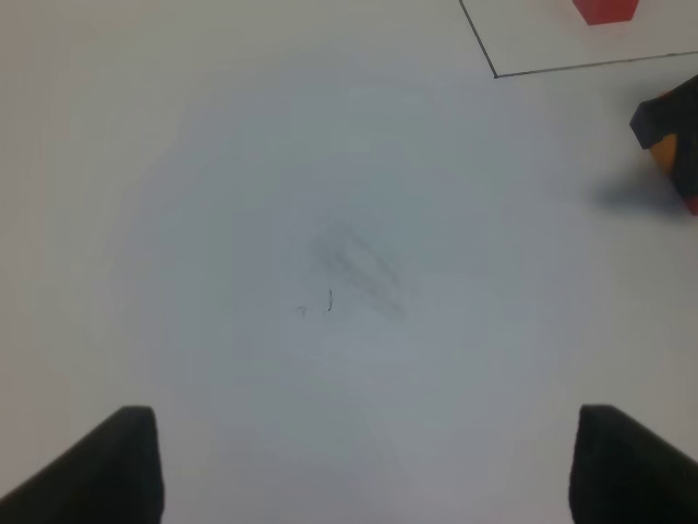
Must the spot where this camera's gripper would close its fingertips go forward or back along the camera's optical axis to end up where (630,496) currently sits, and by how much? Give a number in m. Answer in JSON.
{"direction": "back", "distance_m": 0.022}

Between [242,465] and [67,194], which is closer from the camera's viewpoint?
[242,465]

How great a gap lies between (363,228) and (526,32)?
0.248m

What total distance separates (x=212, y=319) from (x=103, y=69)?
24.9 centimetres

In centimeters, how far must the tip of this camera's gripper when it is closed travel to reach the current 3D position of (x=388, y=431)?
24.7

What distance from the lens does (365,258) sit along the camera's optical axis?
0.427 m

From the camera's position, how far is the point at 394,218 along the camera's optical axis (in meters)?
0.445

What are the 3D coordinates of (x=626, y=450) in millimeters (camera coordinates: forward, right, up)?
(102, 42, -28)

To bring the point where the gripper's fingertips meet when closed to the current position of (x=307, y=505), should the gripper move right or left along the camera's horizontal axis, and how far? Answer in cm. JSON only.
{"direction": "left", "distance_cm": 2.8}

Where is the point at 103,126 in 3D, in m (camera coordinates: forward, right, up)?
(0.488, -0.184, 0.102)

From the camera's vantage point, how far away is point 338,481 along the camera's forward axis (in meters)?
0.347

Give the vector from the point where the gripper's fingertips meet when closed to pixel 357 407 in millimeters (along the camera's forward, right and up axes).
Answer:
(247, -2, -49)

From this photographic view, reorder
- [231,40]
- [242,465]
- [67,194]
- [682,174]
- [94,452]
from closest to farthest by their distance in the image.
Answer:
[94,452], [242,465], [682,174], [67,194], [231,40]

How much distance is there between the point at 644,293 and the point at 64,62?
45.8 cm

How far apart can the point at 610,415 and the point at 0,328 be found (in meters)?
0.378

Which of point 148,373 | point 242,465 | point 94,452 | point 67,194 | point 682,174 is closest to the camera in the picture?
point 94,452

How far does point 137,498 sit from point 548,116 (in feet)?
1.502

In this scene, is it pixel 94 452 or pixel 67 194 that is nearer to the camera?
pixel 94 452

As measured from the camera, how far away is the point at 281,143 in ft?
1.581

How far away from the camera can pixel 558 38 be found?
553 millimetres

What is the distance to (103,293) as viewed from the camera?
0.409 m

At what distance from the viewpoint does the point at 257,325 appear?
398 millimetres

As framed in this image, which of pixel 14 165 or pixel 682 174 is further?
pixel 14 165

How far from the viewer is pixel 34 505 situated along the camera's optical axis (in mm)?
86

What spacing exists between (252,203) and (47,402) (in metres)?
0.174

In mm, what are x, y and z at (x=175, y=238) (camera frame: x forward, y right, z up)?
(433, -117, 18)

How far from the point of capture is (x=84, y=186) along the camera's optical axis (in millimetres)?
456
